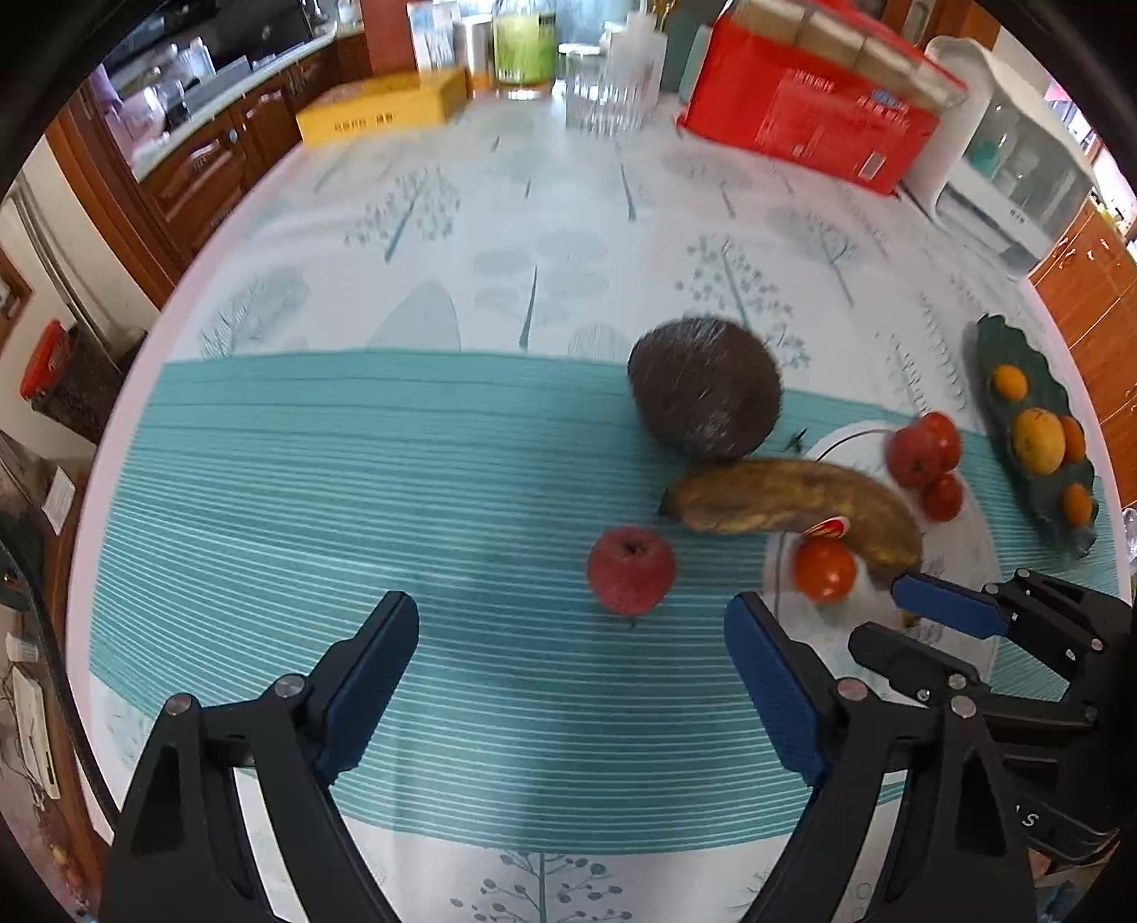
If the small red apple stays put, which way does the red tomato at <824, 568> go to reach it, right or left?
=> left
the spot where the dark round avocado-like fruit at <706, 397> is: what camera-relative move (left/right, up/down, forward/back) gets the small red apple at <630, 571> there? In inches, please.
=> right: 1.1, up: 2.4, forward: 0.1
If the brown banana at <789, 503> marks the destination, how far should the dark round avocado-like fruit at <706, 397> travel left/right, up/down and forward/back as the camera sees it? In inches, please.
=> right: 1.5, down: 1.6, forward: 0.3
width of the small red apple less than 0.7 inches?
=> No
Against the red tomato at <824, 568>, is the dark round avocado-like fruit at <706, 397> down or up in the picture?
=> up
